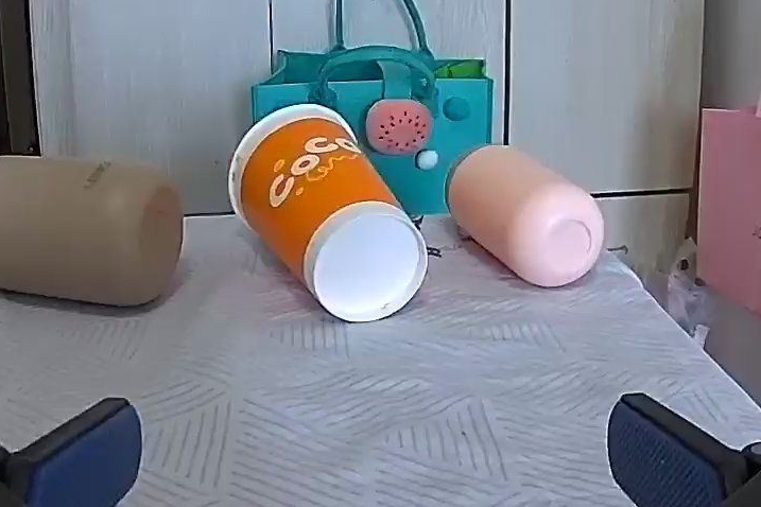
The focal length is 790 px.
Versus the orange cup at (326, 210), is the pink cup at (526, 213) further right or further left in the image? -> Right.
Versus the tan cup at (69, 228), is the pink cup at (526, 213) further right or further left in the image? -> Right.
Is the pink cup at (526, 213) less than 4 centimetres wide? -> No.
